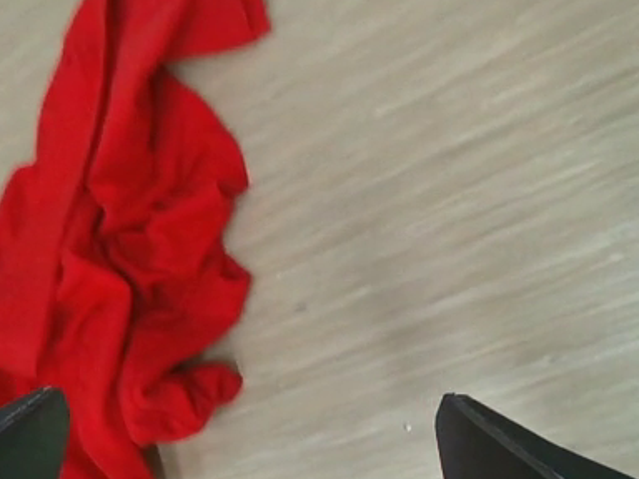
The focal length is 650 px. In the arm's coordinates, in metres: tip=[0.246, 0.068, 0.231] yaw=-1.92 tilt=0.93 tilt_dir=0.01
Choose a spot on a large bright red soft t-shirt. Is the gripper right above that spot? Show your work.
Large bright red soft t-shirt: pixel (99, 281)
Where the gripper would land: (432, 351)
Error right in the image ≈ -0.181 m
Error up in the image ≈ 0.037 m
Image right, in the arm's axes = (cos(yaw), sin(yaw)) = (cos(-1.92), sin(-1.92)) = (-0.342, -0.940)
Image up, in the arm's axes = (-sin(yaw), cos(yaw)) = (0.940, -0.342)
Move = error right × image right + error up × image up = -0.181 × (-0.342, -0.940) + 0.037 × (0.940, -0.342) = (0.097, 0.157) m
Target = tip + move = (0.246, 0.068) + (0.097, 0.157) = (0.343, 0.225) m
Distance to move = √(0.097² + 0.157²) = 0.185 m
Lined up (within 0.02 m)? 0.185 ≥ 0.02, so no
